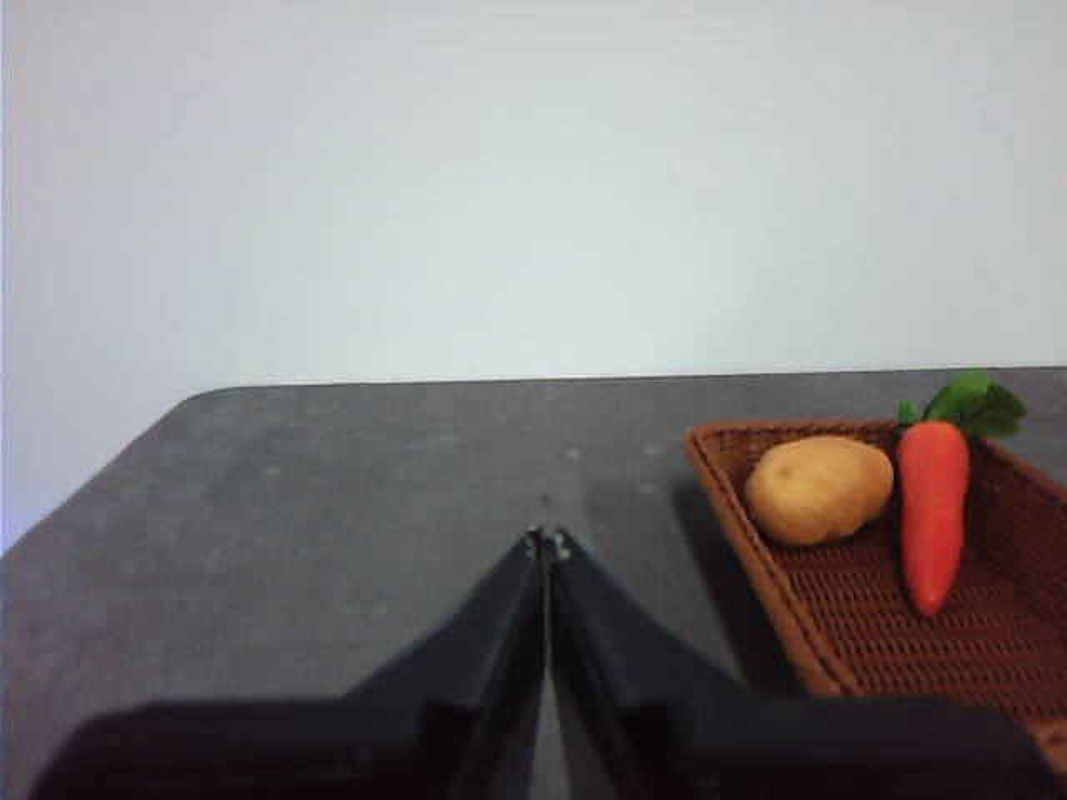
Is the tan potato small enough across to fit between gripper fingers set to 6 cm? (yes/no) no
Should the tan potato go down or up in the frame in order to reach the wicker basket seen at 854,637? down
